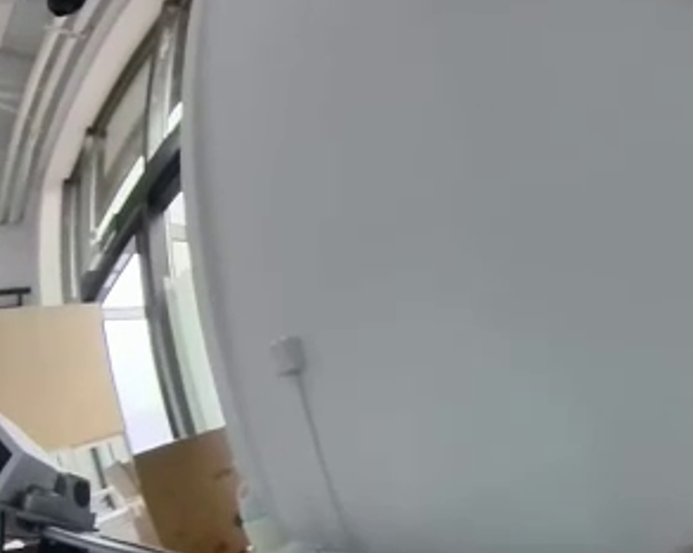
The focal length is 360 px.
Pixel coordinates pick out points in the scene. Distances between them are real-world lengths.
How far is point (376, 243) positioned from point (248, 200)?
50.7 cm

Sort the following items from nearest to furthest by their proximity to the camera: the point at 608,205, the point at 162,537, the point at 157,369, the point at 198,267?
the point at 608,205 < the point at 162,537 < the point at 198,267 < the point at 157,369

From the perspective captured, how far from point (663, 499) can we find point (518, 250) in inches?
21.24

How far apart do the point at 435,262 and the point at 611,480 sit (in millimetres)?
548

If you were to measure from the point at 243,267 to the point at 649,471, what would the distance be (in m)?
1.155

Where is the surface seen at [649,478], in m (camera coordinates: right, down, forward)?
(0.503, 0.321, 0.391)

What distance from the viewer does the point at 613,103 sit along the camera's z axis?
54.0 centimetres

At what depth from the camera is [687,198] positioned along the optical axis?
439mm

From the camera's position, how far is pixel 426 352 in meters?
0.717

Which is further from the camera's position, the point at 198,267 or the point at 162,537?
the point at 198,267

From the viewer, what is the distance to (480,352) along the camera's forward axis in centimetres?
63.8

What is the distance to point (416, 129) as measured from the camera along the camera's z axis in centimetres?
79.4

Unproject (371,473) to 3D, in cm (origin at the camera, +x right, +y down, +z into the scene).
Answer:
(3.6, 46.1, 78.3)

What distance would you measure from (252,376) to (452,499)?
2.287 feet

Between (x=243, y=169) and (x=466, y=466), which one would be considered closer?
(x=466, y=466)

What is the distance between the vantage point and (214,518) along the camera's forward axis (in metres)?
1.070

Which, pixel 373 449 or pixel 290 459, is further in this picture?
pixel 290 459

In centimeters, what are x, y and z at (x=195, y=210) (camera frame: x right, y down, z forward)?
(-51.6, -23.9, 133.7)

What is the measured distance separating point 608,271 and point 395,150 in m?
0.518

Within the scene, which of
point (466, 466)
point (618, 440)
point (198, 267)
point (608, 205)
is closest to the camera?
point (618, 440)

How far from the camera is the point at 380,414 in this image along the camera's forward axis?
776mm

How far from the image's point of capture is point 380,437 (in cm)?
77.1

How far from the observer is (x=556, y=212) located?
22.89 inches
